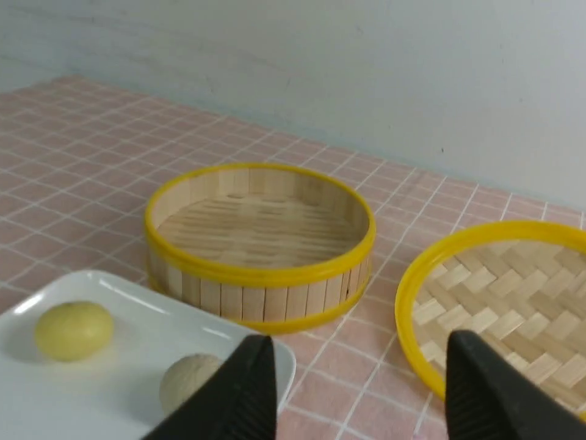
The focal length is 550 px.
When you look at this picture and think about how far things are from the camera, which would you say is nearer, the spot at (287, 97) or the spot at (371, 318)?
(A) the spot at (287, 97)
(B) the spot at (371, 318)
B
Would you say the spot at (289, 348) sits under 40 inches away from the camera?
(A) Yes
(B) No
A
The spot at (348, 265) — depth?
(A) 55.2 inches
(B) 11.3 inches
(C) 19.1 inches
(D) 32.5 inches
C
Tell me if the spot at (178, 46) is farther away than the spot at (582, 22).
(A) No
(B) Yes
B
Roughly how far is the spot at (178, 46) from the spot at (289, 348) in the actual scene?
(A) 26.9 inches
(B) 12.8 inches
A
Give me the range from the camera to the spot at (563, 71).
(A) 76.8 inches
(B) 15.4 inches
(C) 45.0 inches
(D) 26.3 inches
D
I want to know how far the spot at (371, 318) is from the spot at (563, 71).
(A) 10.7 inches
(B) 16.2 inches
B
